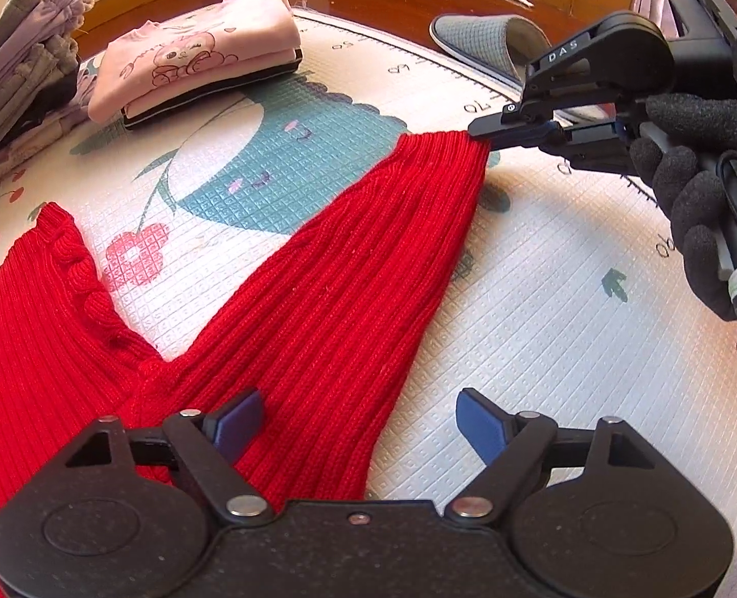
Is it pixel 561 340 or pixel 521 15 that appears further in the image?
pixel 521 15

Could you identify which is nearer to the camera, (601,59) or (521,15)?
(601,59)

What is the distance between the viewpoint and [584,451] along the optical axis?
3.25 inches

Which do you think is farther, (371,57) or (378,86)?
(371,57)

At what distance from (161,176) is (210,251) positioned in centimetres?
10.4

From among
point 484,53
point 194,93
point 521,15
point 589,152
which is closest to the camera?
point 589,152

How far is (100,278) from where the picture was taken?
0.674ft

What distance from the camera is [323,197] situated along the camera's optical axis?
9.25 inches

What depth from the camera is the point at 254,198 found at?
0.237 meters

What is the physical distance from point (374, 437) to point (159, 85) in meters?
0.330

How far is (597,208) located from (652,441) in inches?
6.51

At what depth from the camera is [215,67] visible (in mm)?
273

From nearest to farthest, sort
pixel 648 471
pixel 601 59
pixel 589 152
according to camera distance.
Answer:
1. pixel 648 471
2. pixel 601 59
3. pixel 589 152

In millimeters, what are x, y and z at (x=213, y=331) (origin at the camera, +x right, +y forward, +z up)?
(-71, 164, -15)

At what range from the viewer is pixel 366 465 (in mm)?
143

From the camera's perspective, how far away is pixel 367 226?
8.07 inches

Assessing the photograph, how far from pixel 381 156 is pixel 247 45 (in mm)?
164

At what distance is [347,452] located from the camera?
143mm

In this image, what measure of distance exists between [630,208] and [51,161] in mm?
564

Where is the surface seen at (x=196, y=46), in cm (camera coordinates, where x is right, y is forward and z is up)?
(-14.7, 25.2, 22.0)

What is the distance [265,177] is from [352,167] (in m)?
0.060

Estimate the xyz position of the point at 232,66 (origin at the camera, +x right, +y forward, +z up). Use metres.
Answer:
(-0.121, 0.281, 0.211)

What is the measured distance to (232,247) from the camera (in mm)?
215
